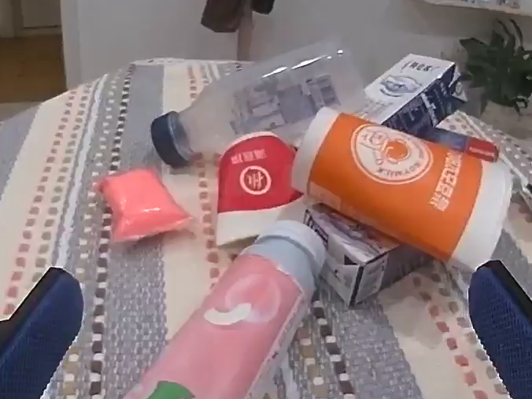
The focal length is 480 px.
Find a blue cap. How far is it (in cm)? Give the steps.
Position in the image: (165, 131)
Edge pixels: (161, 115), (177, 167)
Apparent span = √((177 - 161)² + (167 - 115)²) = 54 px
Real span ≈ 4.0 cm
Distance from the camera = focal length · real span / apparent span = 480 · 4.0 / 54 = 35.6 cm
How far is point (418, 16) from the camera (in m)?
2.038
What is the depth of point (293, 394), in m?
0.213
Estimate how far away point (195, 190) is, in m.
0.346
